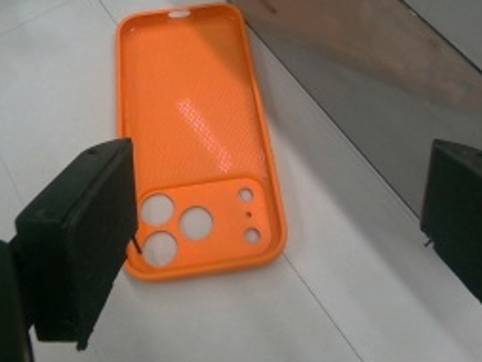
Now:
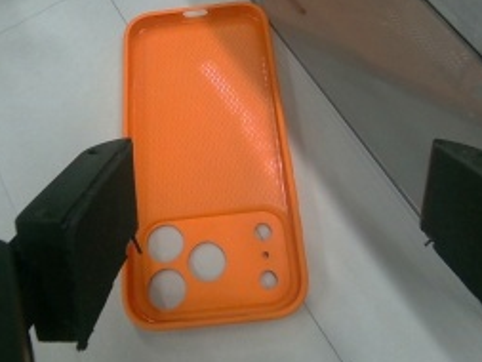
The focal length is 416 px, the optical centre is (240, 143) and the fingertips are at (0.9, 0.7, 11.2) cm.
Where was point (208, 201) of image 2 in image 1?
[195, 171]
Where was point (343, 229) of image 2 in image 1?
[317, 191]
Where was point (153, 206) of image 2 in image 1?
[146, 178]
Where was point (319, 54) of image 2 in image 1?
[289, 42]
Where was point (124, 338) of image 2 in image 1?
[121, 293]
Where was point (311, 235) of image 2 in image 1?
[288, 196]
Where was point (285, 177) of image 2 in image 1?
[265, 149]
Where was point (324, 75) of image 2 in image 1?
[295, 61]
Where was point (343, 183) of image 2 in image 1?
[315, 153]
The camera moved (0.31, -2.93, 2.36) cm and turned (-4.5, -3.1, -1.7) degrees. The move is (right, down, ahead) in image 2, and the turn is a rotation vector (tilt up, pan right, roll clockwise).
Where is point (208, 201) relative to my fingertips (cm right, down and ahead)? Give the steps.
Same point in image 1: (195, 171)
Lens distortion: small
Corrected for the turn = (195, 171) rotated by (4.5, 3.1, 1.7) degrees = (217, 137)
Disparity in y = 137 - 201 = -64 px
Pixels from centre = 137 - 143 = -6 px
Depth = (focal length · move down - pixels from centre · move ahead) / disparity = (416 · (-2.93) - (-6) · 2.36) / (-64) = (-1218.88 - (-14.16)) / (-64) = -1204.72 / (-64) = 18.8 cm
Right of the camera = (x - centre x) · depth / focal length = (208 - 240) · 18.8 / 416 = -1.4 cm
Down from the camera = (y - centre y) · depth / focal length = (201 - 143) · 18.8 / 416 = 2.6 cm
From the fingertips = (right, down, depth) - fingertips = (-1.4, 2.6, 18.8) - (0.9, 0.7, 11.2) = (-2.3, 1.9, 7.6) cm
If I closed now, would that point be between the fingertips? no
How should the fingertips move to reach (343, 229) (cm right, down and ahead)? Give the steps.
Same point in image 1: (317, 191)
Lens distortion: small
Corrected for the turn = (317, 191) rotated by (4.5, 3.1, 1.7) degrees = (339, 161)
Disparity in y = 161 - 229 = -68 px
Pixels from centre = 161 - 143 = 18 px
Depth = (focal length · move down - pixels from centre · move ahead) / disparity = (416 · (-2.93) - 18 · 2.36) / (-68) = (-1218.88 - 42.48) / (-68) = -1261.36 / (-68) = 18.5 cm
Right of the camera = (x - centre x) · depth / focal length = (343 - 240) · 18.5 / 416 = 4.6 cm
Down from the camera = (y - centre y) · depth / focal length = (229 - 143) · 18.5 / 416 = 3.8 cm
From the fingertips = (right, down, depth) - fingertips = (4.6, 3.8, 18.5) - (0.9, 0.7, 11.2) = (3.7, 3.1, 7.3) cm
If I closed now, would that point be between the fingertips? no
